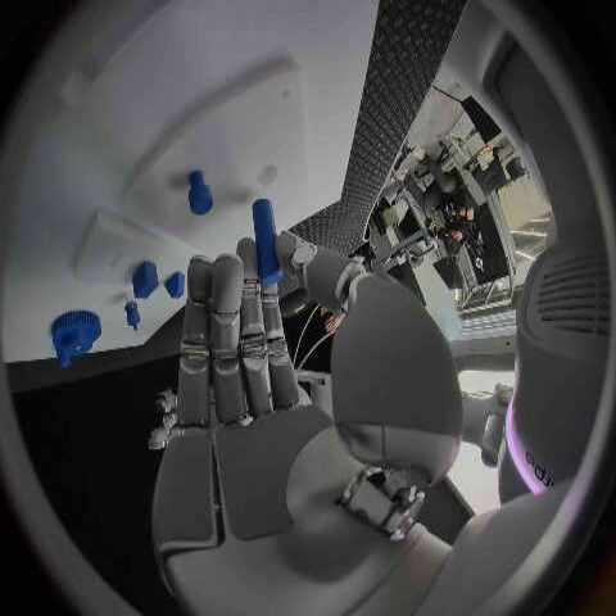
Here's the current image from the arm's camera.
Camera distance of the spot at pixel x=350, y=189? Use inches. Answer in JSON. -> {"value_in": 8.0}
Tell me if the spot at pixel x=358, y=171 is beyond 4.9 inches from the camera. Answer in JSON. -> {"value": true}
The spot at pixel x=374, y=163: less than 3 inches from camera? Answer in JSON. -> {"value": false}
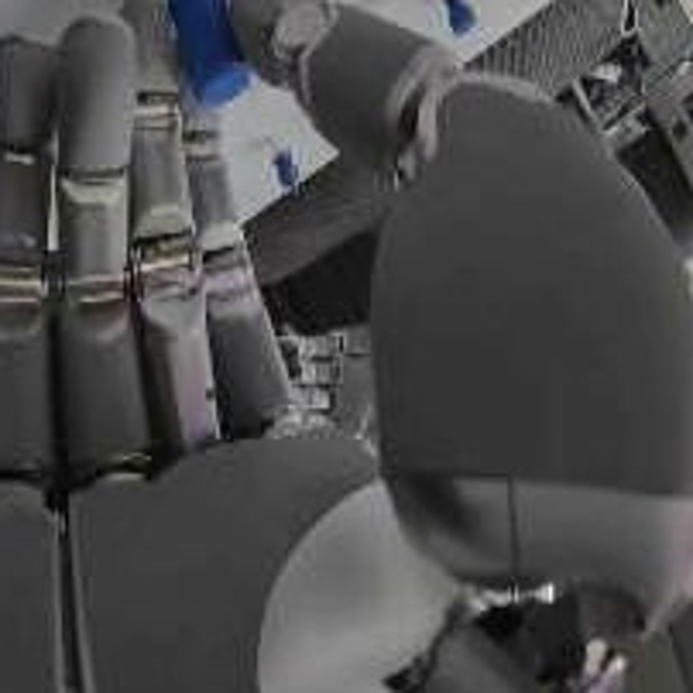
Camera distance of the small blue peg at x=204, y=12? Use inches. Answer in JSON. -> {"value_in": 3.6}
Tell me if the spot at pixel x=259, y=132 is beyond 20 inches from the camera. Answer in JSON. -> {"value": false}
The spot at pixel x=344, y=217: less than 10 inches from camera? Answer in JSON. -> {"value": false}
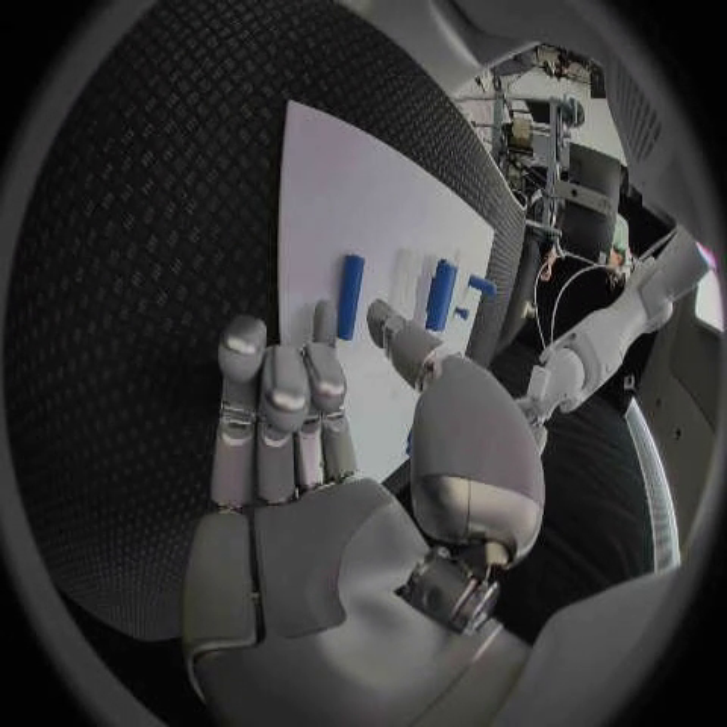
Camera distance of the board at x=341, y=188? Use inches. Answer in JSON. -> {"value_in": 4.6}
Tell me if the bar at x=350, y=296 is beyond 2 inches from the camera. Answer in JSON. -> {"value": true}
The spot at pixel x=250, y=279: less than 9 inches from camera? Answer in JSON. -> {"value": true}
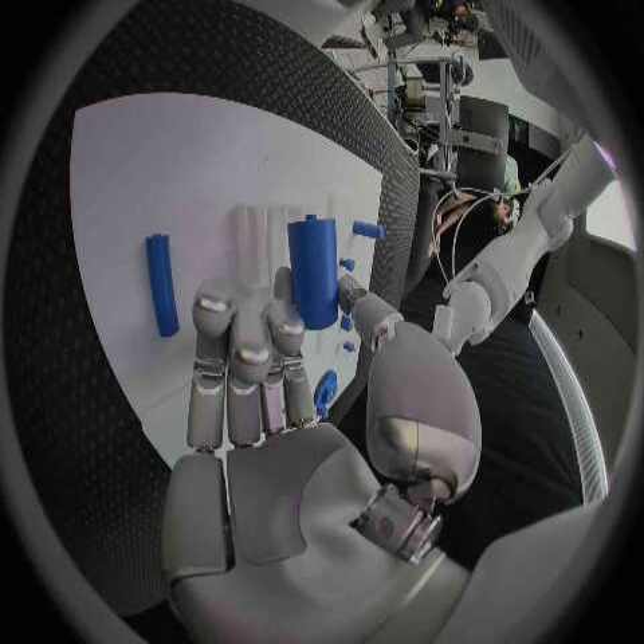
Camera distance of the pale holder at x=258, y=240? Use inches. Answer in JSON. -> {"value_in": 5.4}
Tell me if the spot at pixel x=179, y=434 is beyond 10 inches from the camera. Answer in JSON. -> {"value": false}
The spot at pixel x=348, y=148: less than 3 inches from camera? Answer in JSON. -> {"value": false}
